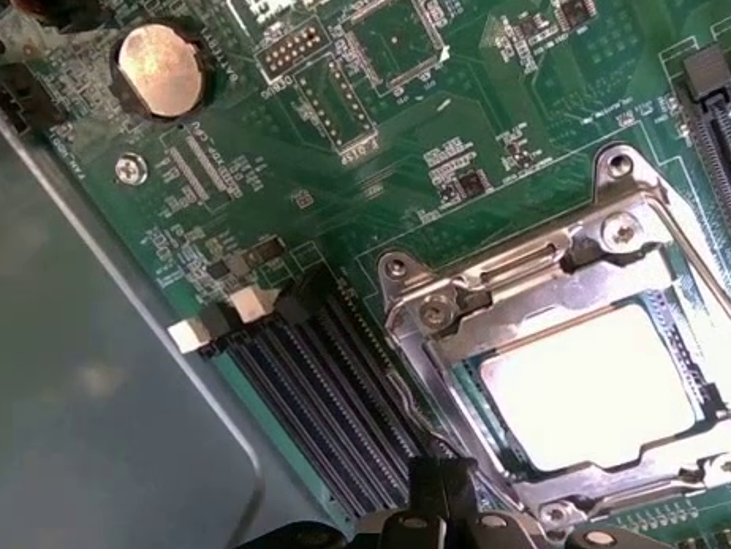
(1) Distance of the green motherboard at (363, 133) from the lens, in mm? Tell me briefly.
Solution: From the lens, the green motherboard at (363, 133) is about 141mm away.
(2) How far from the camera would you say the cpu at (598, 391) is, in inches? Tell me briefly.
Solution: The depth of the cpu at (598, 391) is 5.8in.
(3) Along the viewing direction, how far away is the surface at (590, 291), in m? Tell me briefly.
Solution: The estimated depth of the surface at (590, 291) from the camera is 0.137m.
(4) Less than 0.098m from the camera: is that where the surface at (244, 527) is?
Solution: No
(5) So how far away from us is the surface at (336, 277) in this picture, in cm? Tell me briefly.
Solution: Seen from the camera, the surface at (336, 277) lies at a depth of 15.9cm.
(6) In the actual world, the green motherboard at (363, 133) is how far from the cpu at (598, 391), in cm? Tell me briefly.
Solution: The Euclidean distance from the green motherboard at (363, 133) to the cpu at (598, 391) measures 8.3cm.
